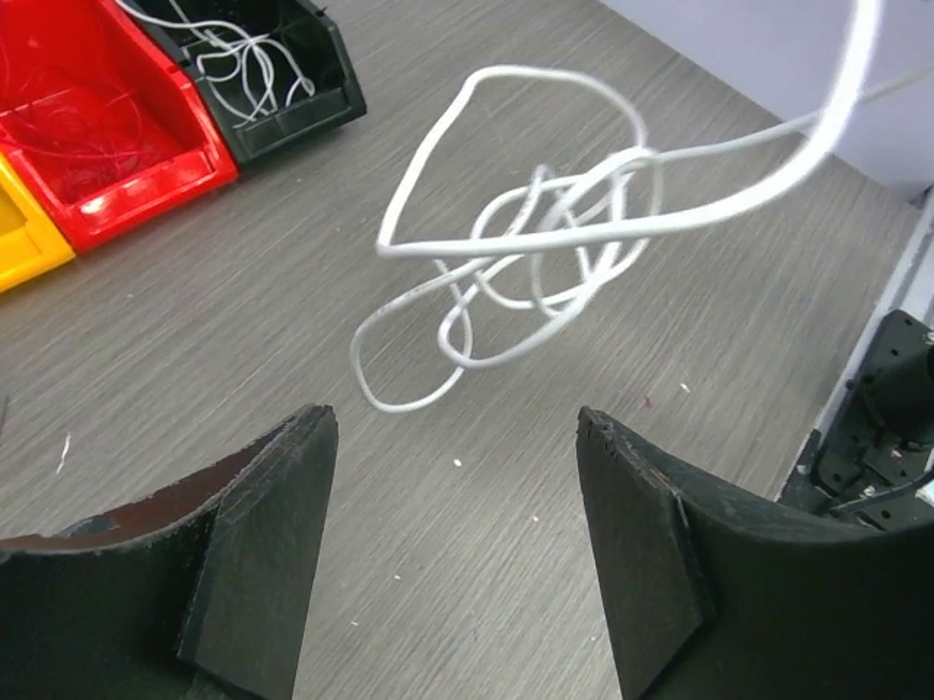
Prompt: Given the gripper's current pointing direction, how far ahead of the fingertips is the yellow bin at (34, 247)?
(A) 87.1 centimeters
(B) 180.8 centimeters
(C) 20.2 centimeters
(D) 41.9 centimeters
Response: (C)

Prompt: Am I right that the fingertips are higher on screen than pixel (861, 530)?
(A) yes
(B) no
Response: (A)

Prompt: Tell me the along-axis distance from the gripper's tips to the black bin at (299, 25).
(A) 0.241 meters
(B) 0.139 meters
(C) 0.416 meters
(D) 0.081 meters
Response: (C)

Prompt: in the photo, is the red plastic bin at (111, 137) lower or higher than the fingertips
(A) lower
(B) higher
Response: (B)

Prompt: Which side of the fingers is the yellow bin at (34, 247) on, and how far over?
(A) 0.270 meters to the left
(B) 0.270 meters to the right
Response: (A)

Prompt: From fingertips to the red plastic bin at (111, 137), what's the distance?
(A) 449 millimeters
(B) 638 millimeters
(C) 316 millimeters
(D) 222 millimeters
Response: (A)

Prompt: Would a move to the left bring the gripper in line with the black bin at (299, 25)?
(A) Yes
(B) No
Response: (A)

